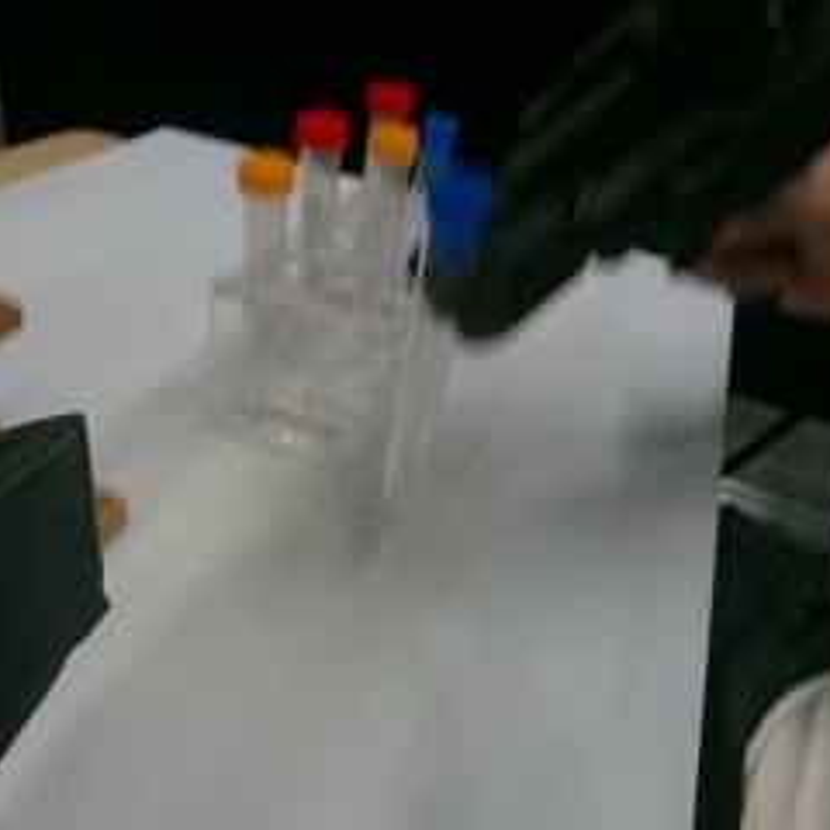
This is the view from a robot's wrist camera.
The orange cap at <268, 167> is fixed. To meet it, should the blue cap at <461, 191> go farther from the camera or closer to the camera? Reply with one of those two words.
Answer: farther
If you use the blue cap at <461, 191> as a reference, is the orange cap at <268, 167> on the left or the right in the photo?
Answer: left
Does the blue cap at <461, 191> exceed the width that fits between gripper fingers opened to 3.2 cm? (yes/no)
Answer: no
